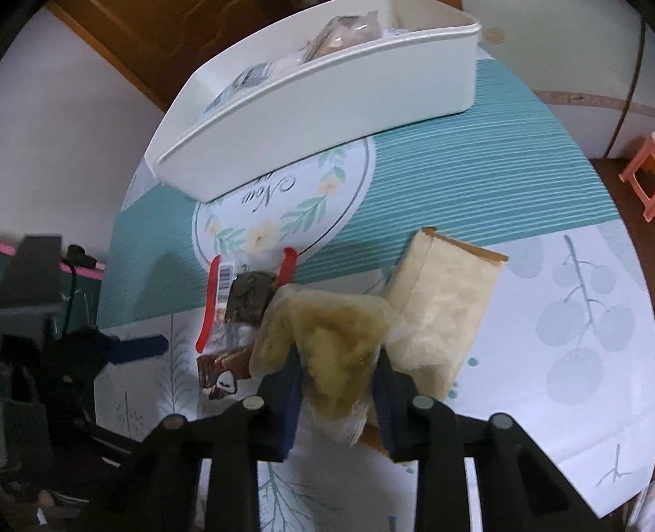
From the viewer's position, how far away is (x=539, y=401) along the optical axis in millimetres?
99

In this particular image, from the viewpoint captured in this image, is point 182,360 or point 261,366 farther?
point 182,360

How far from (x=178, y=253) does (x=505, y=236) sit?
0.958 feet

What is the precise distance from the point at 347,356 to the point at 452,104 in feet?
0.66

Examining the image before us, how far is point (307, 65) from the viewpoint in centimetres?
13.8

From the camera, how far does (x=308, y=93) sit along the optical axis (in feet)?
0.52

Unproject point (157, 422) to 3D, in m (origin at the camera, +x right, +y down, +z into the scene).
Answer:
(-0.171, 0.151, 0.194)

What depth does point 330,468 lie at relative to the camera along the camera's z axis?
0.426ft

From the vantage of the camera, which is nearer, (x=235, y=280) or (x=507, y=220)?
(x=507, y=220)

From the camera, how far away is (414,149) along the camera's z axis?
187 mm

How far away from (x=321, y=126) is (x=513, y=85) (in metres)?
0.20

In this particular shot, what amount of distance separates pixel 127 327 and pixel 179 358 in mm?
129

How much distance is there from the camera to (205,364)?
18.6cm

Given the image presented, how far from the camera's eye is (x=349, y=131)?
0.651 feet

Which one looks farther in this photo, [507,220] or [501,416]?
[507,220]

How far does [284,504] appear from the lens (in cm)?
12.8

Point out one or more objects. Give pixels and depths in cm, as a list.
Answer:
- tan packet (446, 304): 12.8 cm
- pale yellow snack bag (330, 331): 11.2 cm

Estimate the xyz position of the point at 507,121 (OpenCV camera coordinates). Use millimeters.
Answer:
(148, -125, 165)
